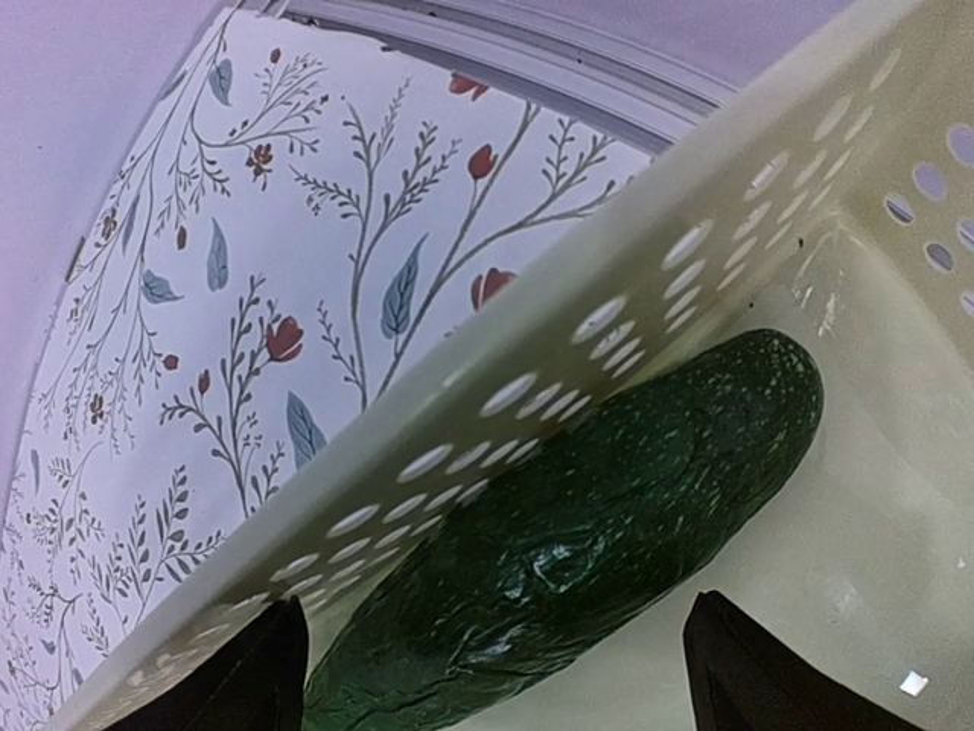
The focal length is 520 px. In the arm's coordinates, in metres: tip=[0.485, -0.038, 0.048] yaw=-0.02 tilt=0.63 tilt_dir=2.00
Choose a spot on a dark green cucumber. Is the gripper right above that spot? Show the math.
Dark green cucumber: at (627, 503)
Spot straight below the gripper: (496, 627)
Offset right in the image ~ 0.024 m
Offset up in the image ~ 0.025 m
Image right, in the arm's axes = (cos(yaw), sin(yaw)) = (cos(-0.02), sin(-0.02)) = (1.000, -0.020)
Image up, in the arm's axes = (-sin(yaw), cos(yaw)) = (0.020, 1.000)
Move = offset right * image right + offset up * image up = 0.024 * (1.000, -0.020) + 0.025 * (0.020, 1.000) = (0.025, 0.025) m
Goal = tip + move = (0.485, -0.038) + (0.025, 0.025) = (0.510, -0.013) m
Length of the move = sqrt(0.025**2 + 0.025**2) = 0.035 m
Lined up (within 0.02 m)? 0.035 >= 0.02, so no
